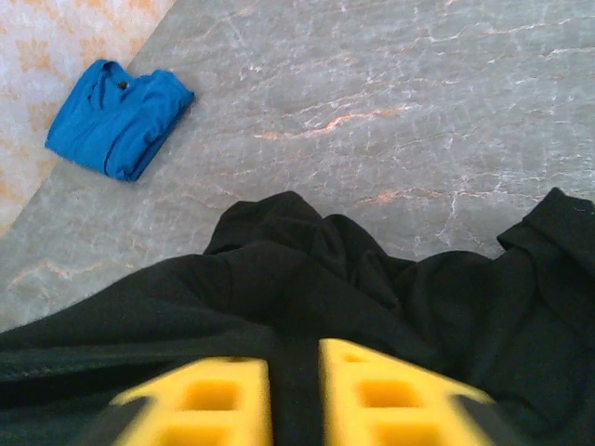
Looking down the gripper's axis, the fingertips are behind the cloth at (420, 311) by 0.12 metres.
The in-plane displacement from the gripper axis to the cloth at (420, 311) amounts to 0.08 metres to the right and 0.09 metres down.
